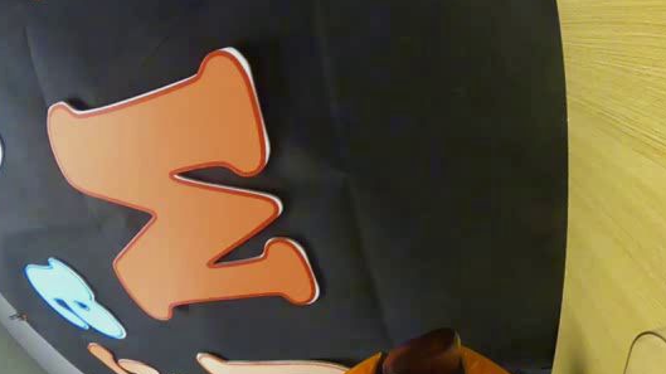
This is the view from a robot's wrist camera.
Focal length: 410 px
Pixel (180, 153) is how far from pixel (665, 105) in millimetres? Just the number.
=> 507
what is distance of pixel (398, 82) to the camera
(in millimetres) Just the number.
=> 420
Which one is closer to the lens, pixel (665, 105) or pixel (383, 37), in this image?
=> pixel (665, 105)
